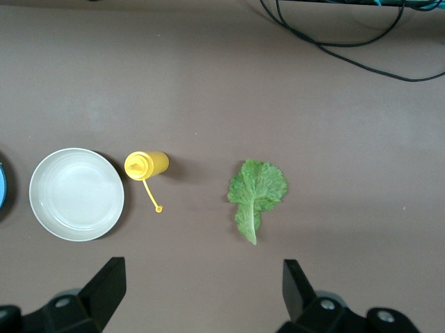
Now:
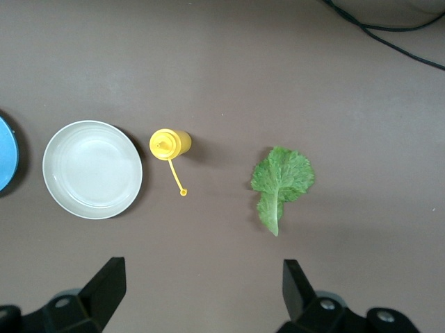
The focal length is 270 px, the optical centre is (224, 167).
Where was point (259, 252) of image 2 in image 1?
[241, 262]
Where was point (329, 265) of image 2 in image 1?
[311, 270]
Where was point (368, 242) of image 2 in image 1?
[346, 244]
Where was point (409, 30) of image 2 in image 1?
[360, 45]
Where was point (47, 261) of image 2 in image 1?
[38, 286]
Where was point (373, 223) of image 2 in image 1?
[348, 225]
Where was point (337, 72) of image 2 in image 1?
[299, 87]
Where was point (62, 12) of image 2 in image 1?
[43, 51]
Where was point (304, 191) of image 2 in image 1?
[278, 199]
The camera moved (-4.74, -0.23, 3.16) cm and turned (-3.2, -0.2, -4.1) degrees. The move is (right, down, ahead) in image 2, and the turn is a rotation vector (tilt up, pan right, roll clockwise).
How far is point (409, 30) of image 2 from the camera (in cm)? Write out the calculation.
Same point in image 1: (360, 45)
Lens distortion: small
Without the rotation = (360, 45) rotated by (3.2, 0.2, 4.1) degrees = (374, 37)
Shift in x = 374 - 409 = -35 px
Pixels from centre = 374 - 224 = 150 px
Depth = (focal length * move right - pixels from centre * move ahead) / shift = (270 * (-4.74) - 150 * 3.16) / (-35) = (-1279.8 - 474) / (-35) = -1753.8 / (-35) = 50.1 cm
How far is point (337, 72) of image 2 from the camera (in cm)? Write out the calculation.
Same point in image 1: (299, 87)
Lens distortion: small
Without the rotation = (299, 87) rotated by (3.2, 0.2, 4.1) degrees = (308, 76)
Shift in x = 308 - 337 = -29 px
Pixels from centre = 308 - 224 = 84 px
Depth = (focal length * move right - pixels from centre * move ahead) / shift = (270 * (-4.74) - 84 * 3.16) / (-29) = (-1279.8 - 265.44) / (-29) = -1545.24 / (-29) = 53.3 cm
